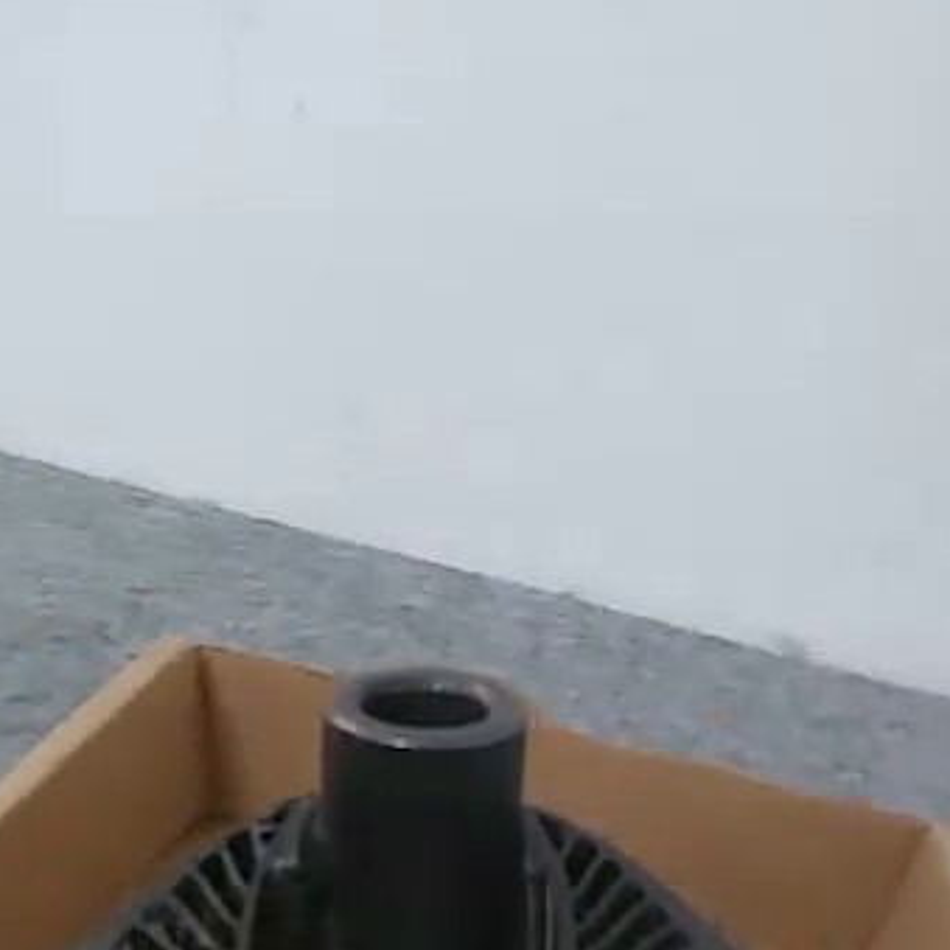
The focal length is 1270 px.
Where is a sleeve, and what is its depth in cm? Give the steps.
Location: (418, 797)
Edge pixels: (327, 881), (526, 877)
Size in the image = √((526 − 327)² + (881 − 877)²) = 199 px
Actual size ≈ 1.9 cm
Depth = focal length × actual size ÷ size in the image = 1270 × 1.9 ÷ 199 = 12.1 cm
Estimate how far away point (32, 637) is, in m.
0.359
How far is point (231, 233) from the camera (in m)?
0.402
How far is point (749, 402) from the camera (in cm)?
38.2
